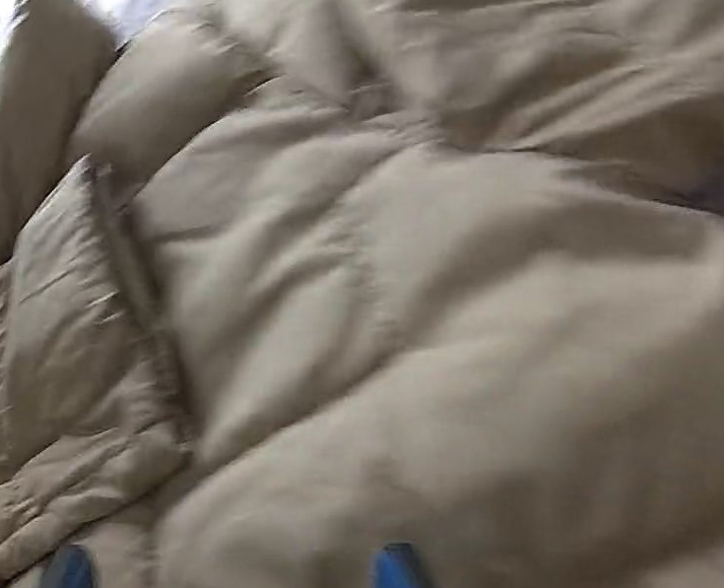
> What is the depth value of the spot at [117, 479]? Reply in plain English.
It's roughly 17.7 centimetres from the lens.
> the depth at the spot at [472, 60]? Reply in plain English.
Maybe 16.8 centimetres.
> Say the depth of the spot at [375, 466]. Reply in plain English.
The spot at [375, 466] sits about 14.2 centimetres away.
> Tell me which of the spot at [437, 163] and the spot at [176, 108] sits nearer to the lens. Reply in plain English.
That's the spot at [437, 163].
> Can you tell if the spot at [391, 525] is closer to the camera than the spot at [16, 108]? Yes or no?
yes
